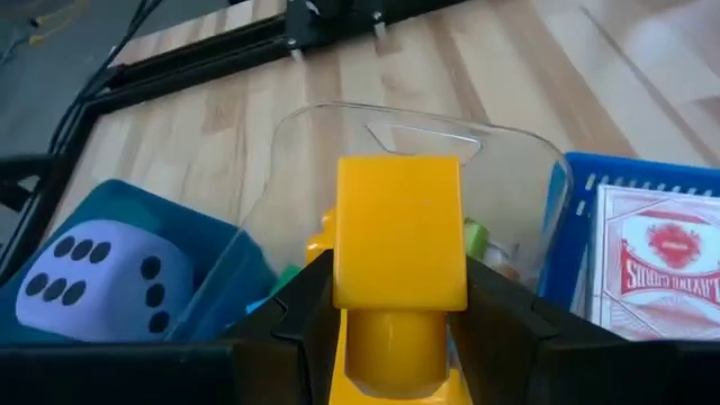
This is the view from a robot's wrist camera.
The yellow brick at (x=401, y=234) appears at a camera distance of 8.7 cm.
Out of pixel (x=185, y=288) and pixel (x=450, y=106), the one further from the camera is pixel (x=450, y=106).
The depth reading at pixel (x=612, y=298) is 17.3 cm.
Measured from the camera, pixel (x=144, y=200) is 29.6 cm away.
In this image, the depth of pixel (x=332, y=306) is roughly 8.4 cm.
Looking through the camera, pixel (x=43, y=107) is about 249.4 cm away.
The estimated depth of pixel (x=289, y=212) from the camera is 32.8 cm.
